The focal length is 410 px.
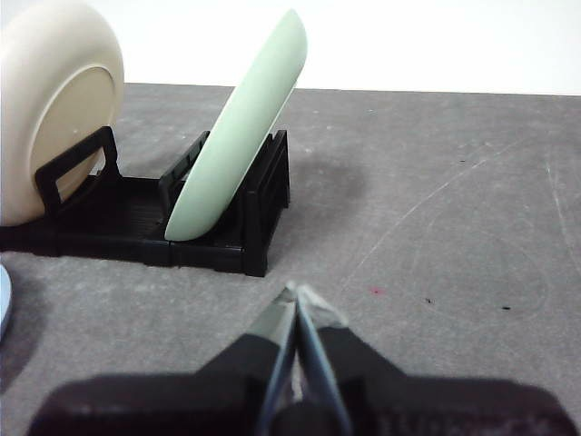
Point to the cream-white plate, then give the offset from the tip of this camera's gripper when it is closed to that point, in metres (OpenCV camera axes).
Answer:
(50, 104), offset (-0.175, -0.106, 0.157)

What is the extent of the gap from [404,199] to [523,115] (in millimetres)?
307

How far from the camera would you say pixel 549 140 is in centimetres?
51.6

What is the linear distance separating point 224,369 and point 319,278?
0.241 metres

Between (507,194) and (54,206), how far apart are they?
1.364 feet

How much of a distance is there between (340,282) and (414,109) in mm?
410

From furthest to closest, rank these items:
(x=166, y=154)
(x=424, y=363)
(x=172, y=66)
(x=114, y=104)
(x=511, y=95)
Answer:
(x=172, y=66)
(x=511, y=95)
(x=166, y=154)
(x=114, y=104)
(x=424, y=363)

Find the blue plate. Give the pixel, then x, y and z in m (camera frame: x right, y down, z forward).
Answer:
[3,304], at (-0.190, 0.057, 0.265)

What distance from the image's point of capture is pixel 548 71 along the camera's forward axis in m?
0.654

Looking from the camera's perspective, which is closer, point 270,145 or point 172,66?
point 270,145

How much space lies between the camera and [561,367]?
0.245 metres

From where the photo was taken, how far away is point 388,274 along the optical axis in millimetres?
319

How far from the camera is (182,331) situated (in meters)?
0.276

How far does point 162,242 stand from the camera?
1.059 ft

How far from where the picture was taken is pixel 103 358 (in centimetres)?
25.8

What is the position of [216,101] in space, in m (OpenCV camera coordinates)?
(-0.136, -0.193, 0.685)

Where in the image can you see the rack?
(219, 228)

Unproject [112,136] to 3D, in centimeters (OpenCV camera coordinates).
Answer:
(-18.0, -7.8, 39.9)

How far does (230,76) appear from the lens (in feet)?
2.478

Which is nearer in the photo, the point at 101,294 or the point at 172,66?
the point at 101,294
